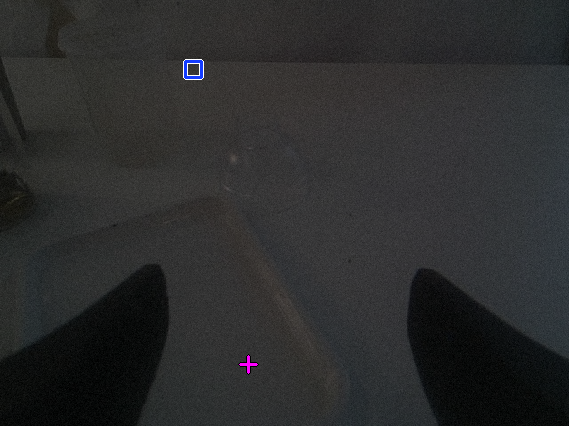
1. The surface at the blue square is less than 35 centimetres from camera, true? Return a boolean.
false
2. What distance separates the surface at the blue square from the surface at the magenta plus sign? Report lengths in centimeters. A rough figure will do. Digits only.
58
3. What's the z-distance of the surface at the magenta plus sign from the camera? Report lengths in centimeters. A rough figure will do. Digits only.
28
